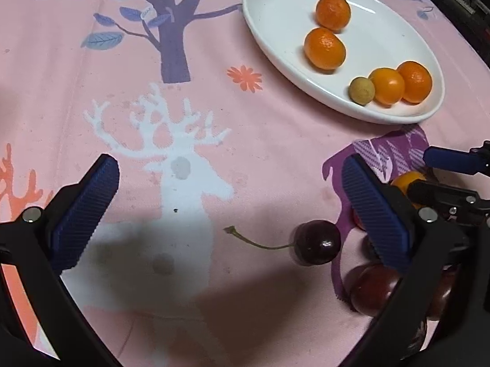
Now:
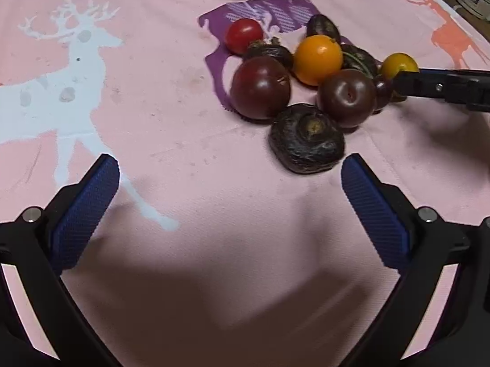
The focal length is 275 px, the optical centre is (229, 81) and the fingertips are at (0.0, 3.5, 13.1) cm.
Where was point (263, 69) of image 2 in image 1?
[390, 282]
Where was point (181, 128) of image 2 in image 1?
[294, 321]
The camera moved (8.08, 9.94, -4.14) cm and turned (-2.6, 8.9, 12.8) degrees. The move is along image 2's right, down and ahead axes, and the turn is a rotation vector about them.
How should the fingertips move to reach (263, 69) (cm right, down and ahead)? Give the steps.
Same point in image 1: (390, 282)
Lens distortion: too large to triangulate
Depth by eye ≈ 16.3 cm
Right of the camera = (x - centre x) · depth / focal length = (263 - 229) · 16.3 / 275 = 2.0 cm
Down from the camera = (y - centre y) · depth / focal length = (69 - 81) · 16.3 / 275 = -0.7 cm
From the fingertips = (right, down, depth) - fingertips = (2.0, -0.7, 16.3) - (0.0, 3.5, 13.1) = (2.0, -4.2, 3.2) cm
Between the fingers? no
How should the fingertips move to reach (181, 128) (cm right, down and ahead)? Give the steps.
Same point in image 1: (294, 321)
Lens distortion: too large to triangulate
Depth by eye ≈ 16.8 cm
Right of the camera = (x - centre x) · depth / focal length = (181 - 229) · 16.8 / 275 = -2.9 cm
Down from the camera = (y - centre y) · depth / focal length = (128 - 81) · 16.8 / 275 = 2.9 cm
From the fingertips = (right, down, depth) - fingertips = (-2.9, 2.9, 16.8) - (0.0, 3.5, 13.1) = (-2.9, -0.6, 3.7) cm
Between the fingers? no
